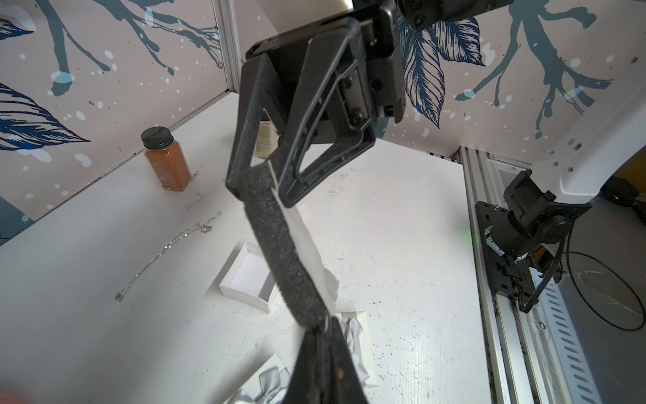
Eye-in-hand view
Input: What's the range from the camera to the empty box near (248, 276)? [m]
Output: Close to 0.346 m.
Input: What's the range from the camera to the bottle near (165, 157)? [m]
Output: Close to 0.378 m.
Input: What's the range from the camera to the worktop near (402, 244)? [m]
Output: Close to 0.417 m.
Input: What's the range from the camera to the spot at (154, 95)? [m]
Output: Close to 0.531 m.
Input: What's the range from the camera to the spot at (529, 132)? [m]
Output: Close to 0.582 m.
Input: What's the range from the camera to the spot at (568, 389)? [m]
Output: Close to 0.296 m.
